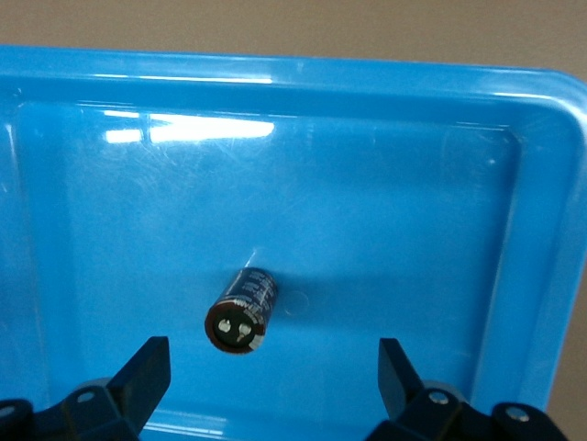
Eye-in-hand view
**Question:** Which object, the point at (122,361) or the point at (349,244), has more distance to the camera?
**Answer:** point at (122,361)

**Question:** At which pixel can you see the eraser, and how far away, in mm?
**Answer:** eraser not found

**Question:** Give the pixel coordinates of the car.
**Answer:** not in frame

